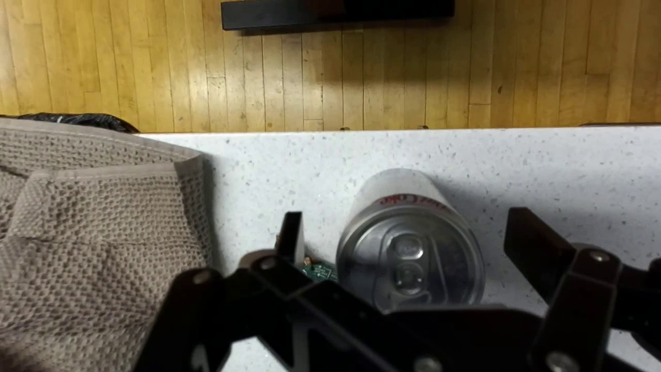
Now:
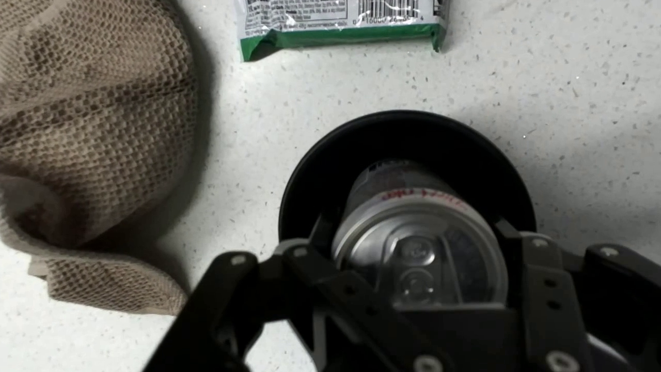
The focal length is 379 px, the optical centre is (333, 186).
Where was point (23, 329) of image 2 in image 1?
out of view
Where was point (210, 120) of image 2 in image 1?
hidden
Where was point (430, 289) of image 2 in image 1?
moved
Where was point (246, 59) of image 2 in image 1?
hidden
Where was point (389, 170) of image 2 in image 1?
moved
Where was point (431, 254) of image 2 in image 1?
moved
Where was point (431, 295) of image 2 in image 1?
moved
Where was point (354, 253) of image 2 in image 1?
moved
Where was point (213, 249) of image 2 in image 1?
out of view
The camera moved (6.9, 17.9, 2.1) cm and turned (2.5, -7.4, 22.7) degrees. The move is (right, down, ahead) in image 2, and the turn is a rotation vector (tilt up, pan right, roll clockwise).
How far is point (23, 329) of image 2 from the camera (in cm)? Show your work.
Match in image 1: out of view, so can't triangulate
Estimated depth ~ 31.8 cm
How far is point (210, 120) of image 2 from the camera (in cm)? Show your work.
Match in image 1: hidden, so can't triangulate
Estimated depth ~ 25.3 cm
